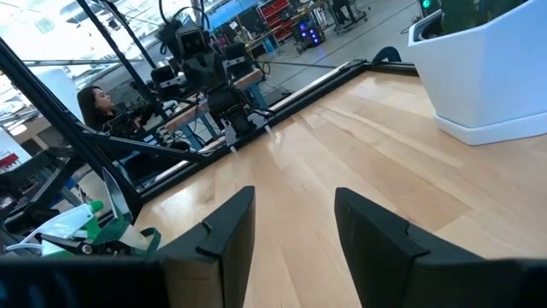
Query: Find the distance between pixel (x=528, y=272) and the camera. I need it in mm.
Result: About 36 mm.
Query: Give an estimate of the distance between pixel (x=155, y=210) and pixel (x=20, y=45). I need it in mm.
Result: About 4858 mm.
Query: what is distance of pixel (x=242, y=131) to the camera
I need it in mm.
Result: About 749 mm.
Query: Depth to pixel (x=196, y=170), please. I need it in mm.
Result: About 752 mm.
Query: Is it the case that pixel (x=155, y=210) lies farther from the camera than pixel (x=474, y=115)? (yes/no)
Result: Yes.
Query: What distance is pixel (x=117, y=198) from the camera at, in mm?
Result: About 324 mm.
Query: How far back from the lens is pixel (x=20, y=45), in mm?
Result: About 3881 mm.
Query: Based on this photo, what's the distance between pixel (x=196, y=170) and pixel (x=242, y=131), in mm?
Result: About 164 mm.
